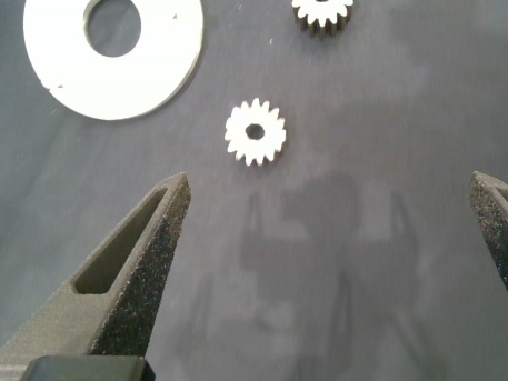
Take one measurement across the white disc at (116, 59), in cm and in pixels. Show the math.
Physical size ≈ 13.3 cm
Edges: (30, 59), (196, 59)
Apparent size = 196 - 30 = 166 px
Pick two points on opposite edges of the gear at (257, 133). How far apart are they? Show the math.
Physical size ≈ 4.2 cm
Edges: (229, 118), (281, 146)
Apparent size = √((281 - 229)² + (146 - 118)²) = 59 px
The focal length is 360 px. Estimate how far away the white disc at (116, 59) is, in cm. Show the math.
Depth = focal length × physical size / apparent size = 360 × 13.3 / 166 = 28.8 cm
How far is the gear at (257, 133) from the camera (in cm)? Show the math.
Depth = focal length × physical size / apparent size = 360 × 4.2 / 59 = 25.6 cm
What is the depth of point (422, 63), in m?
0.26
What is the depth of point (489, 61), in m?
0.26
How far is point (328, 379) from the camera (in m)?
0.28
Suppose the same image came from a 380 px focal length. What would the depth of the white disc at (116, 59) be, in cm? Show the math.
Depth = focal length × physical size / apparent size = 380 × 13.3 / 166 = 30.4 cm
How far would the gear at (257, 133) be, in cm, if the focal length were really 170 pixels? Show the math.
Depth = focal length × physical size / apparent size = 170 × 4.2 / 59 = 12.1 cm
